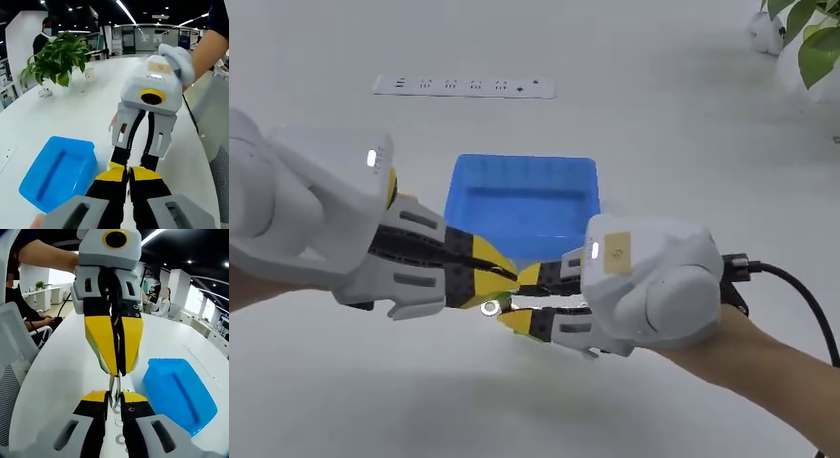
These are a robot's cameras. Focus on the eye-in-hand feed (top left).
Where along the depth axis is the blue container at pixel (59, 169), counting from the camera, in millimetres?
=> ~237 mm
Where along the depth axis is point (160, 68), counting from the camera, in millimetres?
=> ~107 mm
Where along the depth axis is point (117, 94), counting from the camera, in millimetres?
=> ~539 mm
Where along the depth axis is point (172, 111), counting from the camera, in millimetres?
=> ~132 mm
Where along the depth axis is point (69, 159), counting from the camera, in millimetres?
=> ~262 mm
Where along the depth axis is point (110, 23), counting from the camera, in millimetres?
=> ~4843 mm
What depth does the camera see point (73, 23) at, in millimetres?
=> ~4100 mm
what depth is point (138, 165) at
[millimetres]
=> ~231 mm
